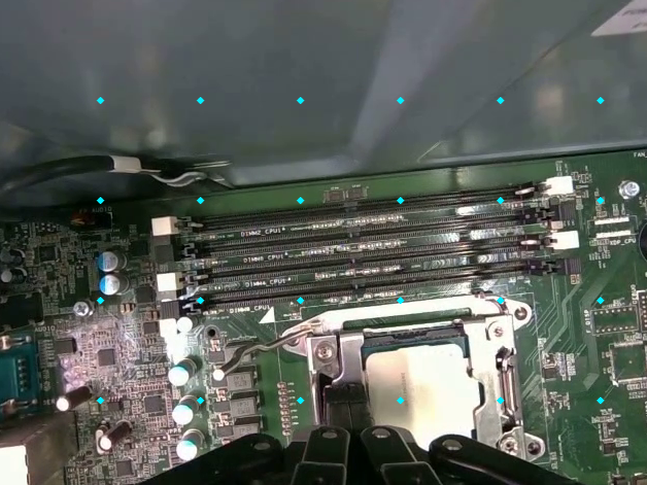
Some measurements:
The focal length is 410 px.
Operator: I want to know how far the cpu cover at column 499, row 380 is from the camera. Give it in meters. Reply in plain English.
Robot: Roughly 0.161 m.
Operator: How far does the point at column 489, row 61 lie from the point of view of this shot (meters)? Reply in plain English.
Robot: The depth is 0.075 m.
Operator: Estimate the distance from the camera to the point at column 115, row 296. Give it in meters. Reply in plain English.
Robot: It's about 0.163 m away.
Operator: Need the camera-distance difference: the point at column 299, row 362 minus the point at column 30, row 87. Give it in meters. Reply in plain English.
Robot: The point at column 299, row 362 is 0.094 m farther back.
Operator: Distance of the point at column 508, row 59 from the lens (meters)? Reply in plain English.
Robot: The depth is 0.075 m.
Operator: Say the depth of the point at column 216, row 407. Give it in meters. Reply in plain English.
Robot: Looks like 0.163 m.
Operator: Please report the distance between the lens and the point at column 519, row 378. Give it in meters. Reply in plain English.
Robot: 0.168 m.
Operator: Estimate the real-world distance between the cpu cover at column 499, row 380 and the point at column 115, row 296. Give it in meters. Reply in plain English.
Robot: 0.157 m or so.
